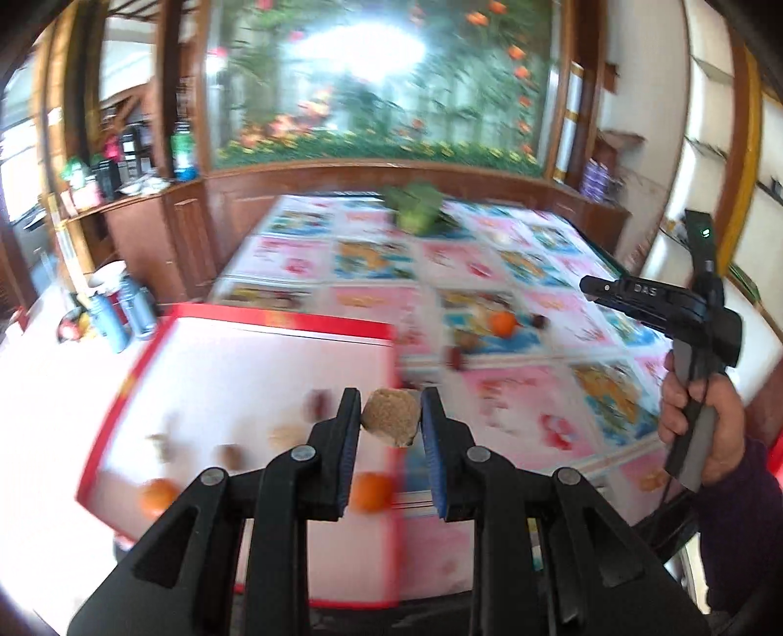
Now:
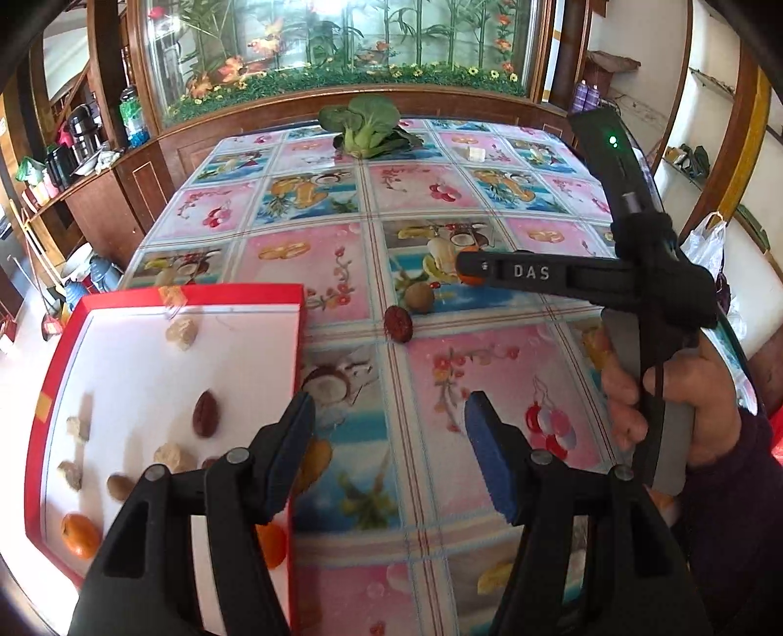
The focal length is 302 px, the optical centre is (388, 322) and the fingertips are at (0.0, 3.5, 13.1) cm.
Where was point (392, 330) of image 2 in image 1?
[451, 362]
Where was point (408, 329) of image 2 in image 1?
[462, 362]
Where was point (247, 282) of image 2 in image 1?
[347, 318]
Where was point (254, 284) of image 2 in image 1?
[354, 321]
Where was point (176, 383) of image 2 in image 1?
[277, 383]
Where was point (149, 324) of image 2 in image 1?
[245, 337]
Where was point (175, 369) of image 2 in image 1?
[274, 373]
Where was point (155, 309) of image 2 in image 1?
[254, 327]
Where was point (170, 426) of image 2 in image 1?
[273, 413]
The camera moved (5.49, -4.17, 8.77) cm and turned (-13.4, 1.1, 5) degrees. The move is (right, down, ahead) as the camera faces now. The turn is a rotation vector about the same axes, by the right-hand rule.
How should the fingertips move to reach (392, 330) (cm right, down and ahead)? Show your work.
Same point in image 1: (451, 362)
Lens distortion: small
Corrected for the turn = (451, 362) rotated by (13.4, -1.1, -5) degrees = (445, 286)
Disparity in x = 445 - 392 = 53 px
Pixels from centre = 445 - 388 = 57 px
Depth = (focal length * move right - pixels from centre * move ahead) / disparity = (302 * 5.49 - 57 * 8.77) / 53 = (1657.98 - 499.89) / 53 = 1158.09 / 53 = 21.9 cm
Right of the camera = (x - centre x) * depth / focal length = (392 - 388) * 21.9 / 302 = 0.3 cm
Down from the camera = (y - centre y) * depth / focal length = (330 - 322) * 21.9 / 302 = 0.6 cm
Offset = (right, down, depth) - fingertips = (0.3, 0.6, 21.9) - (0.0, 3.5, 13.1) = (0.3, -2.9, 8.8) cm
Between the fingers? no
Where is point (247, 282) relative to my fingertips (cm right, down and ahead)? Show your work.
Same point in image 1: (347, 318)
Lens distortion: too large to triangulate
Estimated depth ~ 25.3 cm
Right of the camera ~ -12.9 cm
Down from the camera ~ -3.7 cm
Offset = (right, down, depth) - fingertips = (-12.9, -3.7, 25.3) - (0.0, 3.5, 13.1) = (-12.9, -7.2, 12.2) cm
Between the fingers? no
